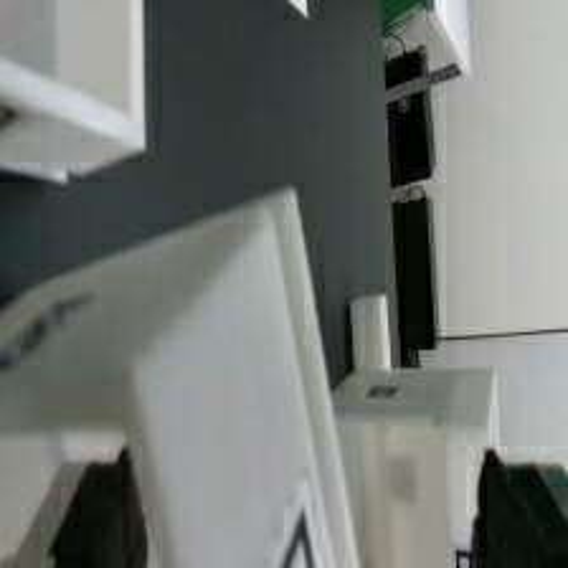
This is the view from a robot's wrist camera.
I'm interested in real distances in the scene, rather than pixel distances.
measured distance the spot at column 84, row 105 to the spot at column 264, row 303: 0.07 meters
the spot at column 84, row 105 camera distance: 0.11 meters
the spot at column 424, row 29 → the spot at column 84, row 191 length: 3.07 meters
